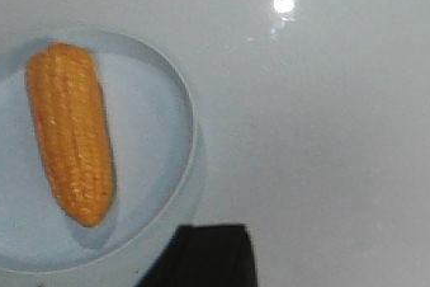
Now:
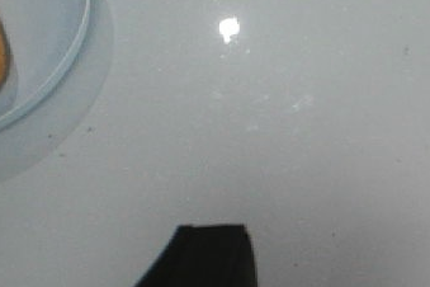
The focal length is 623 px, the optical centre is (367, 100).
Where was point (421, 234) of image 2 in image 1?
out of view
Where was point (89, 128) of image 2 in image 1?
hidden
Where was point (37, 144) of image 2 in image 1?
[129, 279]
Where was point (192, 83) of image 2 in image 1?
[268, 247]
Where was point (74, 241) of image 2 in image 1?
out of view
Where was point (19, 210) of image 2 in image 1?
out of view
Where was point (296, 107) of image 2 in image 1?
out of view
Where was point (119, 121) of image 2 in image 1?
hidden
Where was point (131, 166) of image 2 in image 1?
out of view
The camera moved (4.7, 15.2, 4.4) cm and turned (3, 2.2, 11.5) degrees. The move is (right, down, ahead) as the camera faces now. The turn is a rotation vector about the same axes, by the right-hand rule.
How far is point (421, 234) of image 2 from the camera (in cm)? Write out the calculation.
Same point in image 1: out of view, so can't triangulate
Depth ≈ 35.1 cm
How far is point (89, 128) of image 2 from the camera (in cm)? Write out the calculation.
Same point in image 1: hidden, so can't triangulate
Depth ≈ 38.1 cm
